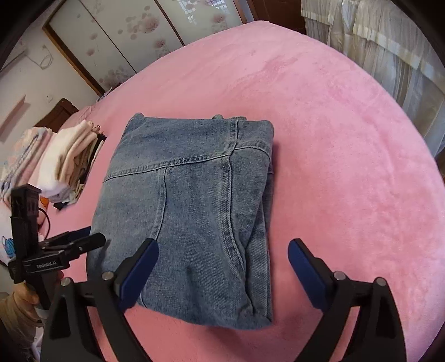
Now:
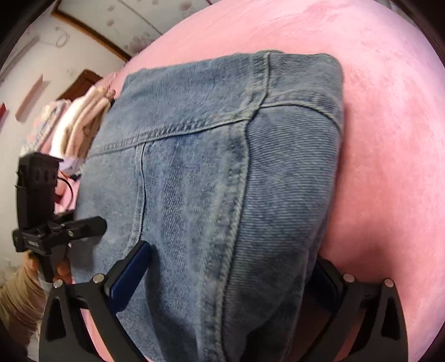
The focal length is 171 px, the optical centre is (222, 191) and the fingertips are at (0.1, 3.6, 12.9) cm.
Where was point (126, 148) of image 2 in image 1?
[148, 171]
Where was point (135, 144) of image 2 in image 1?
[157, 168]
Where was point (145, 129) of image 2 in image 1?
[164, 160]
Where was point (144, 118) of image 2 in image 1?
[160, 153]
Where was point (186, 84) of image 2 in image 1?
[188, 134]
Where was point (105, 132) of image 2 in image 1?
[123, 161]
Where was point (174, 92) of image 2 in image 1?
[180, 139]
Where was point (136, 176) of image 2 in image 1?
[157, 188]
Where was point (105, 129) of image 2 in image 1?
[122, 159]
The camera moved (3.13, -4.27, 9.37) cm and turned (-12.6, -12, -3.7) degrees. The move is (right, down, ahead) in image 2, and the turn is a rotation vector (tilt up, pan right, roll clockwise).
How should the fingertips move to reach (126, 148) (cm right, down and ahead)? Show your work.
Same point in image 1: (148, 171)
Lens distortion: too large to triangulate
Estimated depth ≈ 12.7 cm
Right of the camera ≈ -8.4 cm
Down from the camera ≈ -3.8 cm
Offset = (right, down, depth) − fingertips = (-8.4, -3.8, 12.7) − (0.1, 3.6, 12.9) = (-8.5, -7.4, -0.2) cm
Between the fingers? no
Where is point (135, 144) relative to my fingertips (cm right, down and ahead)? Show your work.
Same point in image 1: (157, 168)
Lens distortion: large, but it has little effect on this depth
With the camera's turn undone = (157, 168) rotated by (12.6, 12, 3.7) degrees = (196, 127)
Disparity in x = 196 − 135 = 61 px
Pixels from centre = 196 − 222 = -26 px
Depth = (focal length × move right − pixels from centre × move ahead) ÷ disparity = (171 × 3.13 − (-26) × 9.37) ÷ 61 = (535.23 − (-243.62)) ÷ 61 = 778.85 ÷ 61 = 12.8 cm
Right of the camera ≈ -7.5 cm
Down from the camera ≈ -4.0 cm
Offset = (right, down, depth) − fingertips = (-7.5, -4.0, 12.8) − (0.1, 3.6, 12.9) = (-7.6, -7.6, -0.1) cm
Between the fingers? no
